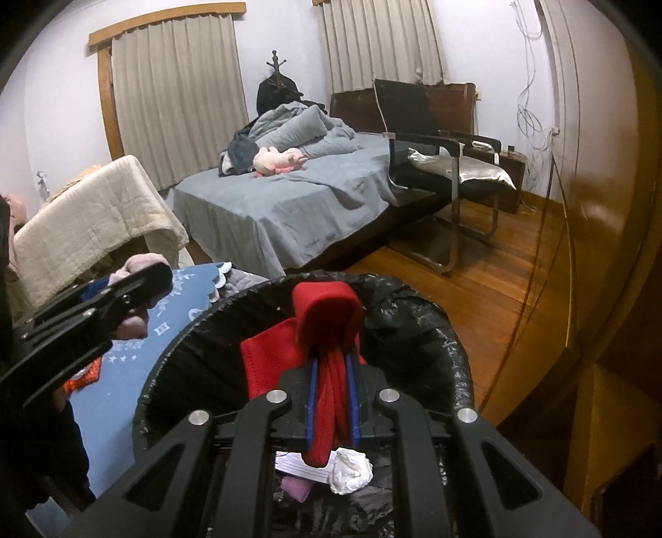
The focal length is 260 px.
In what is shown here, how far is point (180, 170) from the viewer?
2.185 meters

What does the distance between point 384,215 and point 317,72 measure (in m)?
2.689

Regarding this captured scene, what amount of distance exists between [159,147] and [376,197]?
2.323m

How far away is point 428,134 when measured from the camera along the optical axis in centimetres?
116.9

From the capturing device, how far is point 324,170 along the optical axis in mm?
1126

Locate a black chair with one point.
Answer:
(435, 157)

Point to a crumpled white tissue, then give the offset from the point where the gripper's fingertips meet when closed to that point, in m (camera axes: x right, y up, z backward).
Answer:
(350, 468), offset (0.020, -0.173, -0.100)

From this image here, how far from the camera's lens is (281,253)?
909mm

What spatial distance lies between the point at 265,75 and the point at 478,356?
11.401ft

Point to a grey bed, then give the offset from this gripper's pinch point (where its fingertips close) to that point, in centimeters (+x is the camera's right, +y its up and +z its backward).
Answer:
(290,199), offset (-15.3, 34.3, -77.2)

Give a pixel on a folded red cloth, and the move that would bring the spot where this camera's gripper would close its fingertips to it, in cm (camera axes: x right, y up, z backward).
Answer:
(323, 327), offset (-0.4, 1.8, 2.7)

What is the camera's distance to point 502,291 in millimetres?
990

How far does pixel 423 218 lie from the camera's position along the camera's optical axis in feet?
5.280

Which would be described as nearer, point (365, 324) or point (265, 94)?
point (365, 324)

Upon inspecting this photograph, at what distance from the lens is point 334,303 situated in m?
0.098

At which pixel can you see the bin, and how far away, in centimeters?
(451, 344), 20.9 centimeters

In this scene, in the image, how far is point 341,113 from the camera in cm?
264.2

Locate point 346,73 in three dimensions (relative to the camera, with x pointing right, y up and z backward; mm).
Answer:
(179, 2432, -2222)

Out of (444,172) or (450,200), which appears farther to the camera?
(450,200)

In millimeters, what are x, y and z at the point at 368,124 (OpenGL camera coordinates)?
(424, 1788, -2475)

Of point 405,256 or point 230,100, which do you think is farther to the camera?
point 230,100

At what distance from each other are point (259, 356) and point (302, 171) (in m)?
1.156
